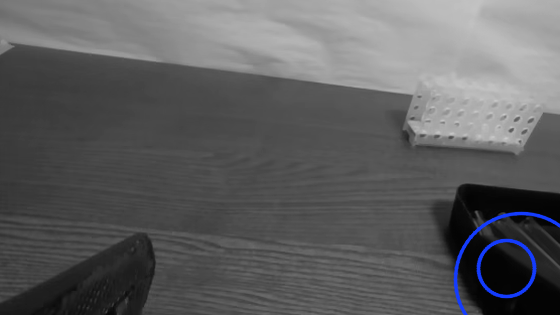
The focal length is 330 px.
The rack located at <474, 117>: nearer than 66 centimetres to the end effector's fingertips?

Yep

